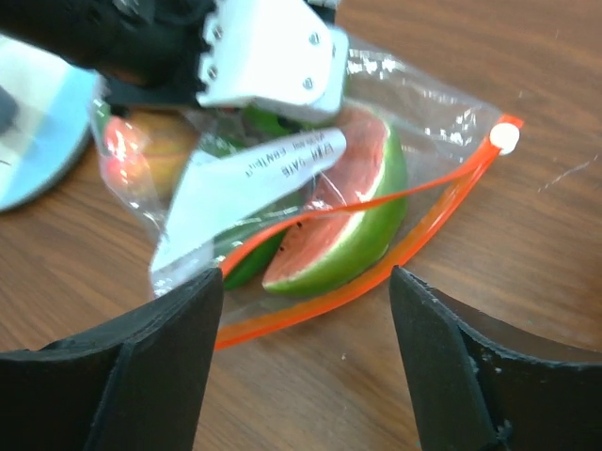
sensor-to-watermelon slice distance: 21 centimetres
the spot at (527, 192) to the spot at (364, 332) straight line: 14 centimetres
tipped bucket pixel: Not in view
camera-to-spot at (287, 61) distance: 17 centimetres
